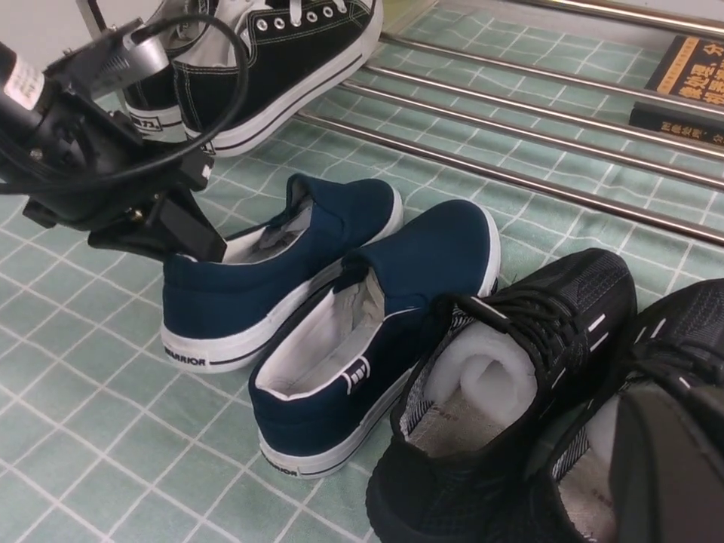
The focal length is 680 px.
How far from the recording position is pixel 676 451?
90mm

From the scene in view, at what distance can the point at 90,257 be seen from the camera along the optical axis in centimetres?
65.1

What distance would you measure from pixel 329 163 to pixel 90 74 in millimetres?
319

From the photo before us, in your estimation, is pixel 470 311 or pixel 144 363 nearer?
pixel 470 311

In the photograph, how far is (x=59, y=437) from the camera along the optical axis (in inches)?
19.92

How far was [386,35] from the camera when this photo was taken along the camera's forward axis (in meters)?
0.778

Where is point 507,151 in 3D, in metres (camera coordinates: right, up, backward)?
(0.142, 0.117, -0.662)

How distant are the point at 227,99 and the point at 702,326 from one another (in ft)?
1.292

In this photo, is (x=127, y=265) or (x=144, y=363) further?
(x=127, y=265)

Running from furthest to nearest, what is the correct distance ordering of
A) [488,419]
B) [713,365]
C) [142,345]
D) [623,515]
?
[142,345]
[488,419]
[713,365]
[623,515]

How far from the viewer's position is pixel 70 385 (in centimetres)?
54.2

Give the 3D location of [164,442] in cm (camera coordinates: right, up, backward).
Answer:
(-13.8, -12.1, -48.9)

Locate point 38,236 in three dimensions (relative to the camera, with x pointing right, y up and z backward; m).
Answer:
(-0.313, 0.034, -0.685)

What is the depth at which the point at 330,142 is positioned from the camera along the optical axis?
710 millimetres

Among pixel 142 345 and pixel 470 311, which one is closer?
pixel 470 311

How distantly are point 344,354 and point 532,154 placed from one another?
11.66 inches

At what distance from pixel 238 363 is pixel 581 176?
36.3cm

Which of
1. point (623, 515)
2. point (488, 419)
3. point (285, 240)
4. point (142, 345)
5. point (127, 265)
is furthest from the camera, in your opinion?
point (127, 265)

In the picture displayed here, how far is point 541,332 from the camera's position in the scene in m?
0.407

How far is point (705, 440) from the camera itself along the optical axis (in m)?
0.093

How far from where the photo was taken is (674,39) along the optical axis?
71.0 cm

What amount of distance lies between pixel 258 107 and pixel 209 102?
0.137ft

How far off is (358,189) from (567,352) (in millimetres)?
233
